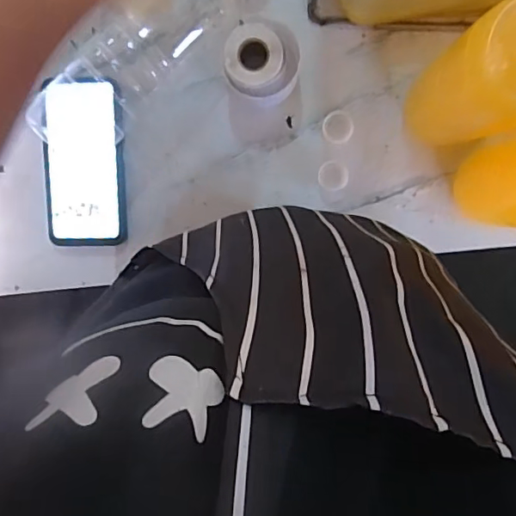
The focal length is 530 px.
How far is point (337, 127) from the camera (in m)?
0.519
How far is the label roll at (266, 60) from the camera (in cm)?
50.1
